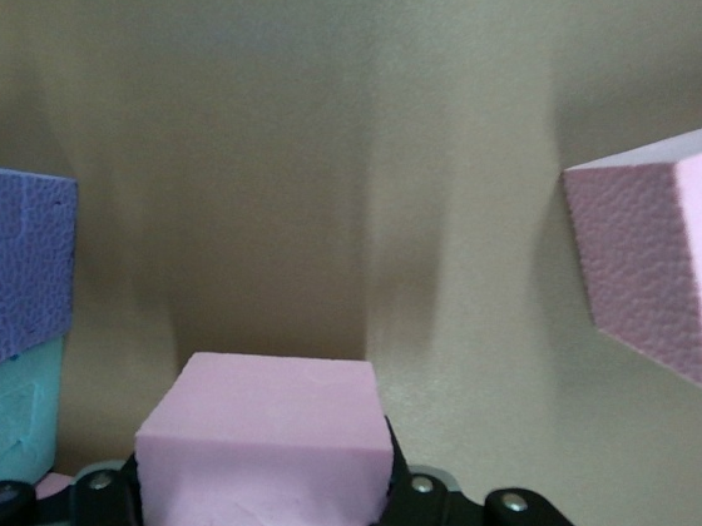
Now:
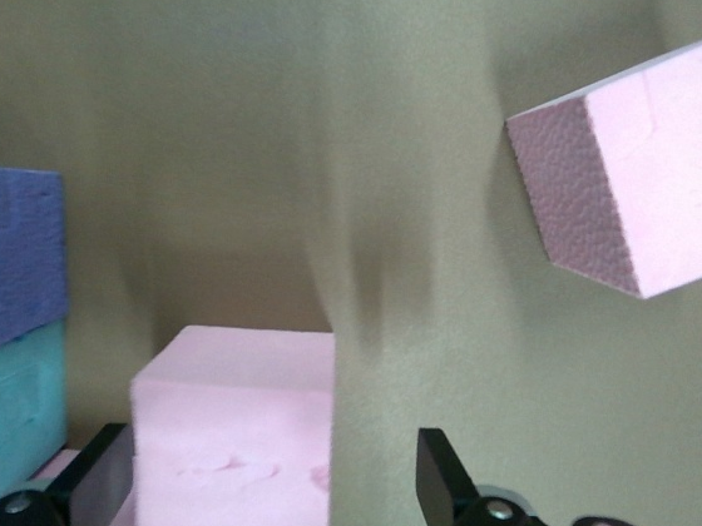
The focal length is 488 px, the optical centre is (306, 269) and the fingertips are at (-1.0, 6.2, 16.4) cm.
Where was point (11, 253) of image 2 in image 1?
[15, 266]
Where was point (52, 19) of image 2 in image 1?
[86, 17]
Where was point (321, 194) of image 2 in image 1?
[354, 230]
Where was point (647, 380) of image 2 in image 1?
[692, 467]
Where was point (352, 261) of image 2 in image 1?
[380, 304]
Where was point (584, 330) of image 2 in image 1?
[626, 404]
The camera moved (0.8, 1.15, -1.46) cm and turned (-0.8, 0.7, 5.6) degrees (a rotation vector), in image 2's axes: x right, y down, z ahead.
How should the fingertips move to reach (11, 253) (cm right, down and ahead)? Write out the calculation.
In image 1: (15, 266)
Lens distortion: small
Without the rotation = (15, 266) rotated by (0.8, -0.7, -5.6) degrees = (8, 288)
Shift in y = 288 - 253 = 35 px
Pixels from centre = 288 - 269 = 19 px
Depth = (focal length * move down - pixels from centre * move ahead) / shift = (488 * 1.15 - 19 * (-1.46)) / 35 = (561.2 - (-27.74)) / 35 = 588.94 / 35 = 16.8 cm
Right of the camera = (x - centre x) * depth / focal length = (11 - 306) * 16.8 / 488 = -10.2 cm
Down from the camera = (y - centre y) * depth / focal length = (253 - 269) * 16.8 / 488 = -0.6 cm
From the fingertips = (right, down, depth) - fingertips = (-10.2, -0.6, 16.8) - (-1.0, 6.2, 16.4) = (-9.2, -6.8, 0.4) cm
Would the fingertips close on that exact spot? no
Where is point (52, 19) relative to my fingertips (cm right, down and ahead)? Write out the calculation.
In image 1: (86, 17)
Lens distortion: small, but the shift is too small to rely on once the turn is undone
Estimated depth: about 18.4 cm
Right of the camera: about -9.7 cm
Down from the camera: about -9.6 cm
From the fingertips = (right, down, depth) - fingertips = (-9.7, -9.6, 18.4) - (-1.0, 6.2, 16.4) = (-8.7, -15.8, 2.0) cm
Would the fingertips close on that exact spot? no
